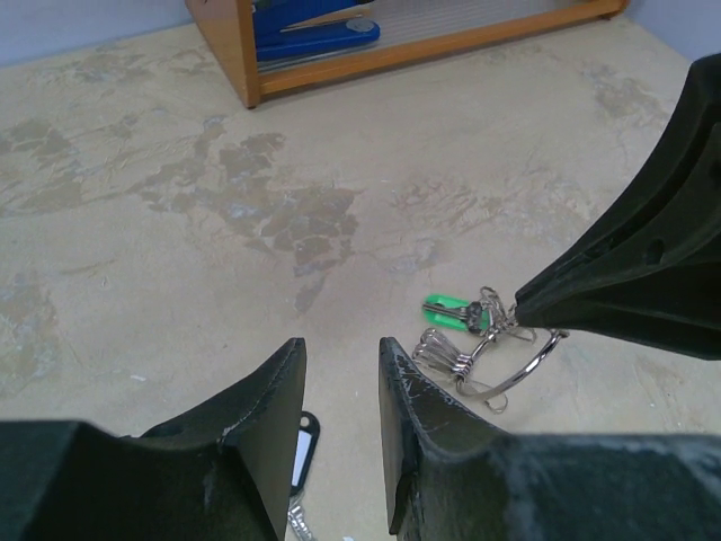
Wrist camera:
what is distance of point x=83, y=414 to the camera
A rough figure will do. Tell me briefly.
Maybe 10 inches.

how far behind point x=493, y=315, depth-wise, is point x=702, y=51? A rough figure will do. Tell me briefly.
9 inches, approximately.

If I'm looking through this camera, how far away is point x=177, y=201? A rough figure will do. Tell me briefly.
Roughly 13 inches from the viewpoint.

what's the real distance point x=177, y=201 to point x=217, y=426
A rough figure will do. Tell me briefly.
Around 12 inches.

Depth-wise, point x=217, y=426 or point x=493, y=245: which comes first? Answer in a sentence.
That would be point x=217, y=426.

